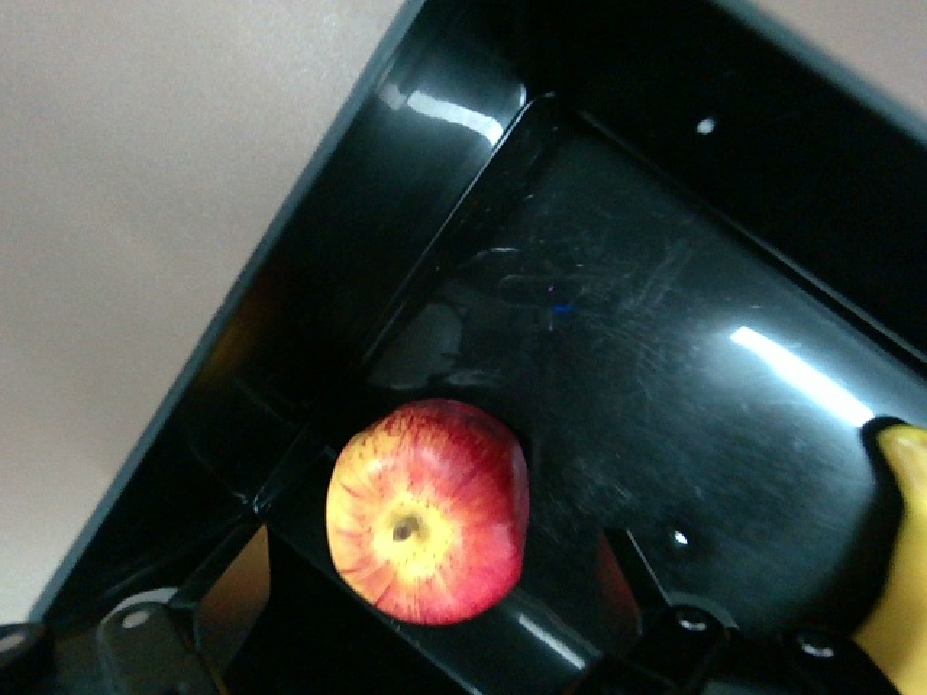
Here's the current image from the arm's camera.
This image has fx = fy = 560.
> Scanning the image left to right, which of the apple or the banana would the arm reach last?
The banana
> If this photo were rotated 180 degrees, which side would the banana be on, right or left?
Left
